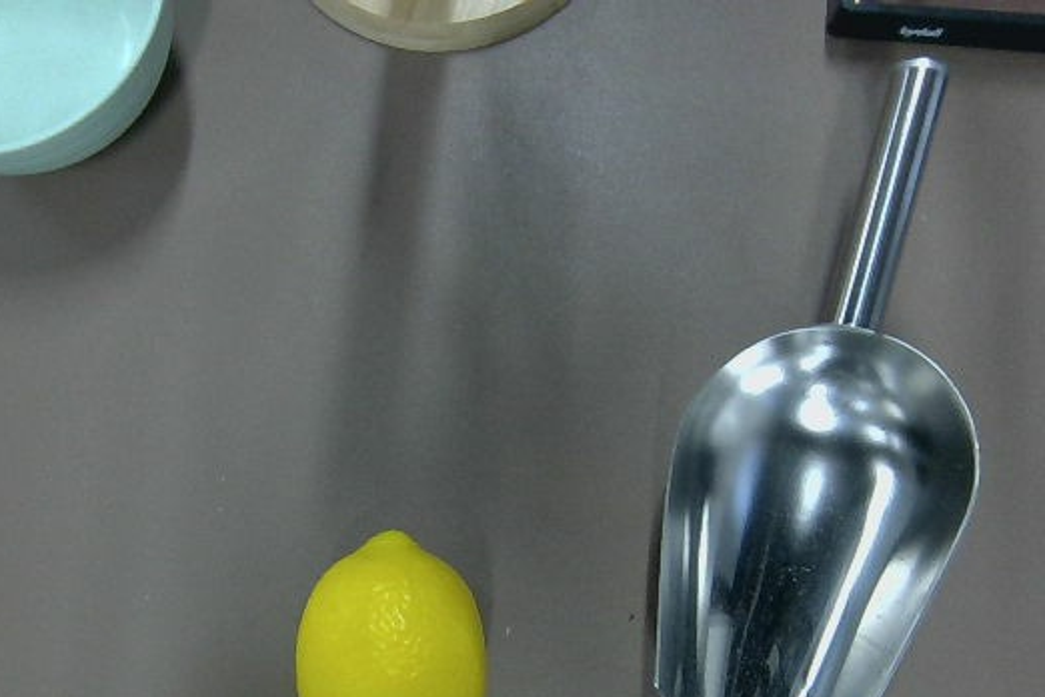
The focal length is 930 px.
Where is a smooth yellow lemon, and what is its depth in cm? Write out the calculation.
Position in the image: (389, 631)
Endpoints: (297, 673), (485, 673)
Size in the image = 485 − 297 = 188 px
Real size ≈ 6.1 cm
Depth = focal length × real size ÷ size in the image = 930 × 6.1 ÷ 188 = 30.2 cm
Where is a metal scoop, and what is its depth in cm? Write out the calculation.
Position in the image: (825, 481)
Endpoints: (735, 359), (978, 469)
Size in the image = √((978 − 735)² + (469 − 359)²) = 267 px
Real size ≈ 8.5 cm
Depth = focal length × real size ÷ size in the image = 930 × 8.5 ÷ 267 = 29.6 cm
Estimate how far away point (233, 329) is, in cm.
37.6
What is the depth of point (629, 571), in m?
0.35
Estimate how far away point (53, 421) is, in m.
0.38
